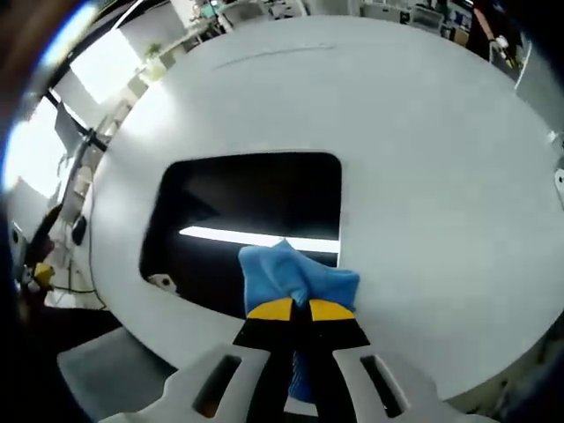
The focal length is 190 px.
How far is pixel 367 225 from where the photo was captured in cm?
14.5

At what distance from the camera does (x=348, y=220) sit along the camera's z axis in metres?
0.15

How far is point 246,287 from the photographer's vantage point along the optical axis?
0.12m

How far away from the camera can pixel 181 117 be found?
0.27m

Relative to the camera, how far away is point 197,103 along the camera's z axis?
0.27m

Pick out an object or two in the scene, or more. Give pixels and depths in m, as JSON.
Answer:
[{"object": "white table", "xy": [423, 151], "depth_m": 0.157}, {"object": "crumpled blue cloth", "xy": [295, 275], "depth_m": 0.112}]

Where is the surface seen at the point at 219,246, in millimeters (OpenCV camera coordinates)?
(-65, 27, 158)

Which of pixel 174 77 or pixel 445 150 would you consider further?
pixel 174 77

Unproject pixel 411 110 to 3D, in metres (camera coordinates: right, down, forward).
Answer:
(0.159, -0.140, 0.179)

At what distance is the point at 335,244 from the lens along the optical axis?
14.0cm

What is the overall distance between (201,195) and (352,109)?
0.20 m

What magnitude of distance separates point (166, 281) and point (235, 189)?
127mm

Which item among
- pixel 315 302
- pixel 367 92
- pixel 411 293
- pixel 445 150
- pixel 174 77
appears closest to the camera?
pixel 315 302

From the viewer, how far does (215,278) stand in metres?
0.15

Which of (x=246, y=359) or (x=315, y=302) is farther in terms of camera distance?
(x=315, y=302)

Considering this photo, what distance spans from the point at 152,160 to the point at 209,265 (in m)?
0.23

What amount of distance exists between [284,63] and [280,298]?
14.91 inches

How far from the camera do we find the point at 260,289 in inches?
4.64
